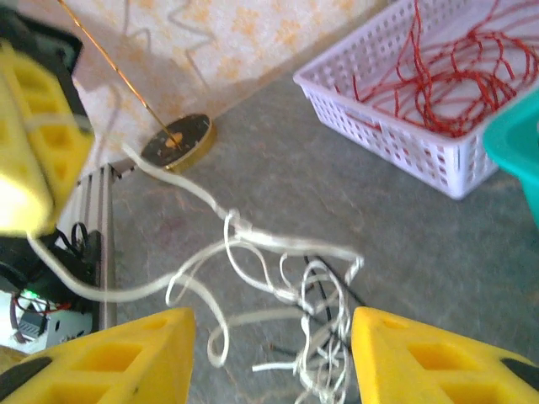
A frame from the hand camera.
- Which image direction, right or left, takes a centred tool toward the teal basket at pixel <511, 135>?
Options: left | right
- right
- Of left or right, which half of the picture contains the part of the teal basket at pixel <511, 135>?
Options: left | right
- right
